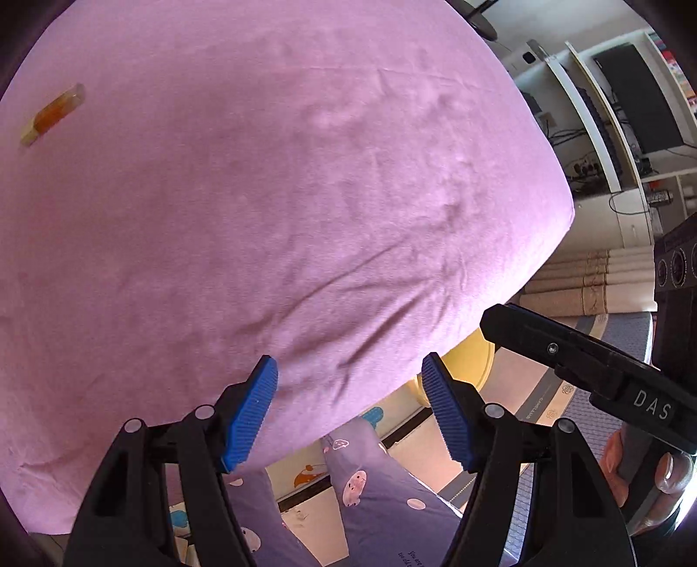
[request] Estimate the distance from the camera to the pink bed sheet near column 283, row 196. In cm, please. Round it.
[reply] 25 cm
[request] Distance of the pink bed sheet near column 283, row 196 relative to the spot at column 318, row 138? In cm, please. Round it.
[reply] 8 cm
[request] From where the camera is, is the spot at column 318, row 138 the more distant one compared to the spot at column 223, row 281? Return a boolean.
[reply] True
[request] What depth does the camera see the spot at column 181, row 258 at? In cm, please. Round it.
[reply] 22 cm
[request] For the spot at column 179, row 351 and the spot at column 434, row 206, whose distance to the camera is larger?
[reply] The spot at column 434, row 206
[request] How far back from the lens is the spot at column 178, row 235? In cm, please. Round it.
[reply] 21 cm
